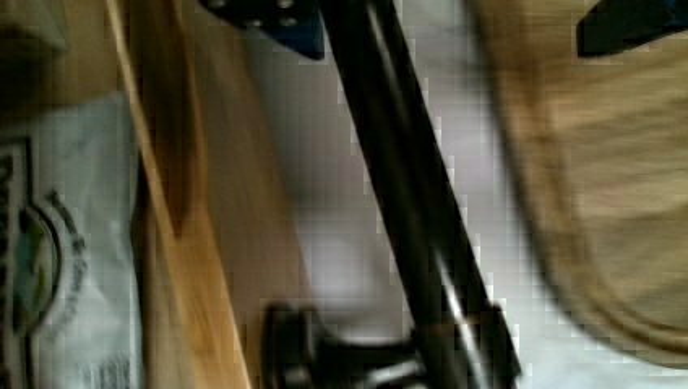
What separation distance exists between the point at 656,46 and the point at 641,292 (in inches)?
3.96

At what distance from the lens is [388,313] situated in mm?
219

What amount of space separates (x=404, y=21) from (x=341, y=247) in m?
0.11

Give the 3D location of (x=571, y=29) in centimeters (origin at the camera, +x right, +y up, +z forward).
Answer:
(9.3, 6.7, 21.2)

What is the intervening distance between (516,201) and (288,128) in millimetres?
108

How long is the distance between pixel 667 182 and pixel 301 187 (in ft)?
0.50

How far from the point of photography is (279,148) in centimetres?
23.3

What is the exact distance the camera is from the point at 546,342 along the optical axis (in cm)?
21.1

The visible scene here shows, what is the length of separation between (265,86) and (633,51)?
0.16 metres

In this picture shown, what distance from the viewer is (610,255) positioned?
20.0 centimetres

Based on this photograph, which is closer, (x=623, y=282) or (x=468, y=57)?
(x=623, y=282)

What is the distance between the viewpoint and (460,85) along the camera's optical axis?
0.23 meters

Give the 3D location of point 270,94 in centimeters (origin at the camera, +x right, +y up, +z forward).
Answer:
(-3.8, 4.5, 23.7)

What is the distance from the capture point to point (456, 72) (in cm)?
22.7

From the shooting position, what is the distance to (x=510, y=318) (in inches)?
8.40

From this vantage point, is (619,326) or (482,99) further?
(482,99)

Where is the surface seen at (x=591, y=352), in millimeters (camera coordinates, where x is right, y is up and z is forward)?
(99, -68, 208)

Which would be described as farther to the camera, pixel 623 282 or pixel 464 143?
pixel 464 143

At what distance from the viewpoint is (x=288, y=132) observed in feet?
0.77

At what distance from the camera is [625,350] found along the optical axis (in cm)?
19.7

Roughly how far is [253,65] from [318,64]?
0.03 metres
